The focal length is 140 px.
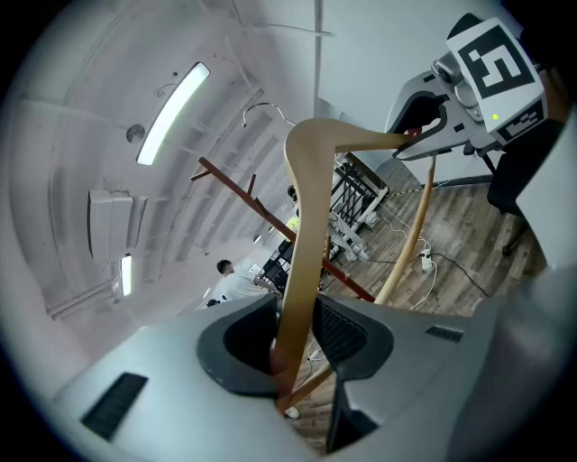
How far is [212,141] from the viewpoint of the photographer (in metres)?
2.081

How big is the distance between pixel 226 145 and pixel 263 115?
128.0cm

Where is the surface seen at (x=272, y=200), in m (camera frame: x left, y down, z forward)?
(0.659, -1.099, 5.095)

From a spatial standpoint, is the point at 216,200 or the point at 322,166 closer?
the point at 322,166

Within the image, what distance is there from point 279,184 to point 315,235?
204.87 inches

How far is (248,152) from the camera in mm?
3448

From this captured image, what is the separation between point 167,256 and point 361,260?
14.258 ft

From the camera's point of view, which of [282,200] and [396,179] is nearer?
[396,179]

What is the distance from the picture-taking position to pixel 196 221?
3432mm

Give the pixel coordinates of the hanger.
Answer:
(302, 235)

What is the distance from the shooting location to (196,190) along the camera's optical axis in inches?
110.25

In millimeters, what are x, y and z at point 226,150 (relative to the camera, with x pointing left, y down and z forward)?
(1493, -1875, 2782)

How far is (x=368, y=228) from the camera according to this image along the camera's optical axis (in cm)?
249.8

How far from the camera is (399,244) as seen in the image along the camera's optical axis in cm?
145.0

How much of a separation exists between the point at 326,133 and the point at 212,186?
382.5 cm

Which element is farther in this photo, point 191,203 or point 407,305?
point 191,203

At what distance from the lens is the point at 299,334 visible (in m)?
0.088

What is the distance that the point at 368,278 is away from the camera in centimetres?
160.2
